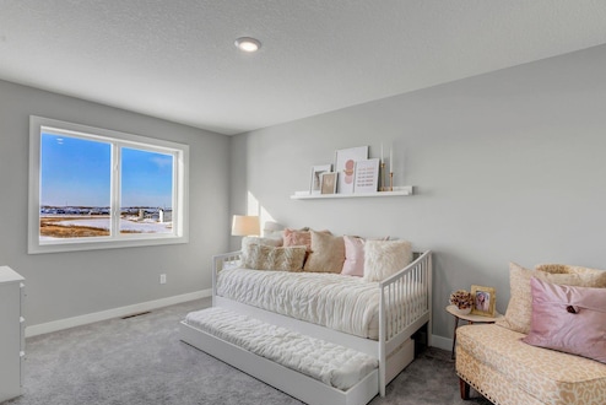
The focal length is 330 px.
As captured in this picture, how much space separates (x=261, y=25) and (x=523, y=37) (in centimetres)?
177

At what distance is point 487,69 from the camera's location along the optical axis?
2.71 metres

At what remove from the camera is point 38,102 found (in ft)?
11.0

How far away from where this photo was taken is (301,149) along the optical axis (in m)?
4.21

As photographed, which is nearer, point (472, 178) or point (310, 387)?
point (310, 387)

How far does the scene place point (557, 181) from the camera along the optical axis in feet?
7.97

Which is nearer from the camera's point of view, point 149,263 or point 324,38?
point 324,38

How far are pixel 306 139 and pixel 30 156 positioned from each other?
112 inches

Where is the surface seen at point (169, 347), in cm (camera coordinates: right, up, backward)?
(-120, -132, -295)

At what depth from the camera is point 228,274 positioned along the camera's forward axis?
3479mm

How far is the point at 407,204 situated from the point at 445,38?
1503mm

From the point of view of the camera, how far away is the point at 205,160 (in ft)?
15.8

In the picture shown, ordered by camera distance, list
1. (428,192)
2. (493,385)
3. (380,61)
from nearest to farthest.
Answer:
(493,385), (380,61), (428,192)

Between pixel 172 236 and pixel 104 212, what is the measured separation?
87 cm

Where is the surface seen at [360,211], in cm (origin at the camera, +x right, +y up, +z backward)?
(64, -11, -360)

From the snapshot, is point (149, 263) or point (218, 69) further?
point (149, 263)

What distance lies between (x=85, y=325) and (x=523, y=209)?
439 centimetres

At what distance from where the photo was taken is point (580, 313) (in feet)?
5.50

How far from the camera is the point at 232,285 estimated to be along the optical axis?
11.0 ft

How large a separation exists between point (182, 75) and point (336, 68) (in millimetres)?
1356

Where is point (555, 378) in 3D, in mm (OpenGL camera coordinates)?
(1163, -812, -1435)

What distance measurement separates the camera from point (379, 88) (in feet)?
10.5

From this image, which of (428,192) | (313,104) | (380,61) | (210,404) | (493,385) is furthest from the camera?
(313,104)
